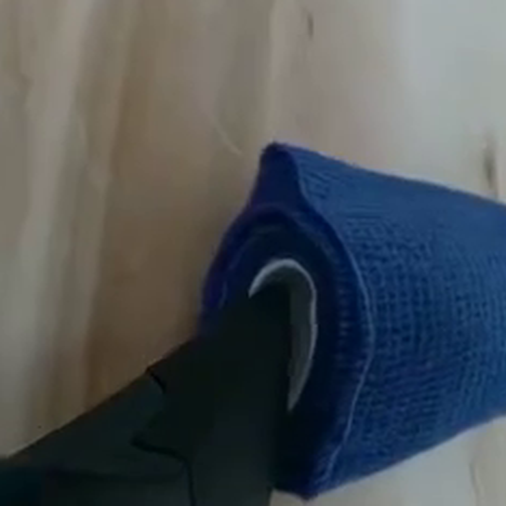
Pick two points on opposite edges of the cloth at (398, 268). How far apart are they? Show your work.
True size: about 4.8 cm
Opposite edges: (354, 168), (469, 427)
Apparent size = sqrt((469 - 354)^2 + (427 - 168)^2) = 283 px
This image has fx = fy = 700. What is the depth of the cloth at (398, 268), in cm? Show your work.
Distance from the camera = focal length * true size / apparent size = 700 * 4.8 / 283 = 11.9 cm
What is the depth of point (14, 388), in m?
0.095
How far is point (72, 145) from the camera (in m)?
0.108
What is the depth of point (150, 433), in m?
0.062
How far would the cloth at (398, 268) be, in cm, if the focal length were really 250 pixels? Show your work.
Distance from the camera = focal length * true size / apparent size = 250 * 4.8 / 283 = 4.2 cm
